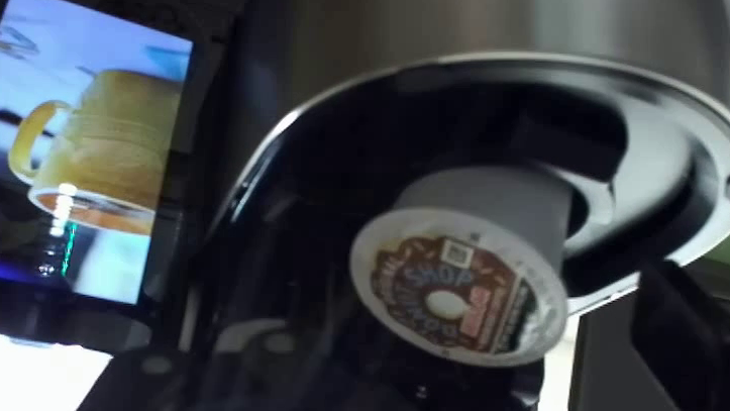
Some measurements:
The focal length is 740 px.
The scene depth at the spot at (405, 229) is 15.7 centimeters.
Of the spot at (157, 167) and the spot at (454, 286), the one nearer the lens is the spot at (454, 286).
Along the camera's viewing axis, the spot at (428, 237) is 15.6 centimeters out.
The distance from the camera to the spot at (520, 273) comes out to 15.5 centimeters.
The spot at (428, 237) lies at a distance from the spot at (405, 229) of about 0.5 centimeters.
